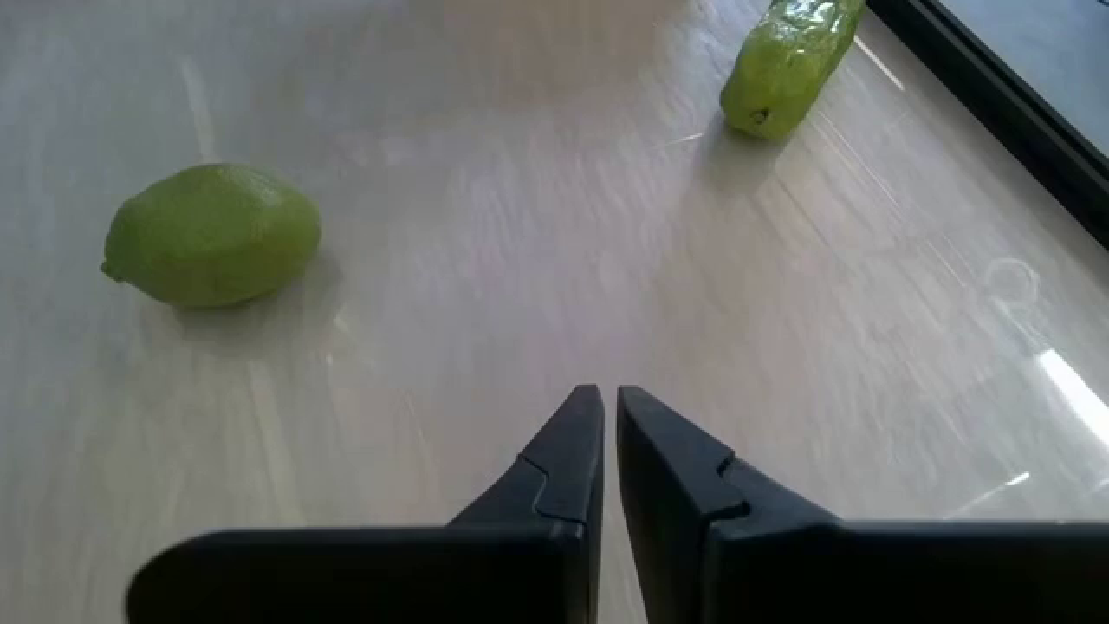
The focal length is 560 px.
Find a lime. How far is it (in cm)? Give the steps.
Location: (214, 233)
Edge pixels: (211, 163), (211, 309)
Size in the image = 309 - 163 = 146 px
Actual size ≈ 4.6 cm
Distance = focal length × actual size / size in the image = 560 × 4.6 / 146 = 17.6 cm
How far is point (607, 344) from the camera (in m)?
0.209
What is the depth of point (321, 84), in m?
0.251
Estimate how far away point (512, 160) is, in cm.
24.4
